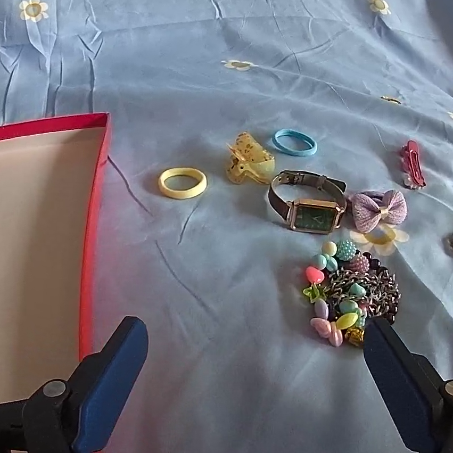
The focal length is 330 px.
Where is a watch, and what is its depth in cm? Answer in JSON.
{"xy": [307, 215], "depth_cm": 22.3}
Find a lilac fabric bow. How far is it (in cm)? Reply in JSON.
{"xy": [372, 208], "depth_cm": 23.3}
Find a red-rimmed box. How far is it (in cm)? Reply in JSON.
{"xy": [8, 323], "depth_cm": 15.1}
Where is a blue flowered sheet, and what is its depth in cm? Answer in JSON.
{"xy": [200, 18], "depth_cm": 42.2}
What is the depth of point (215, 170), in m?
0.268
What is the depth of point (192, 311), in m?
0.176
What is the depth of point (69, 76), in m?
0.364
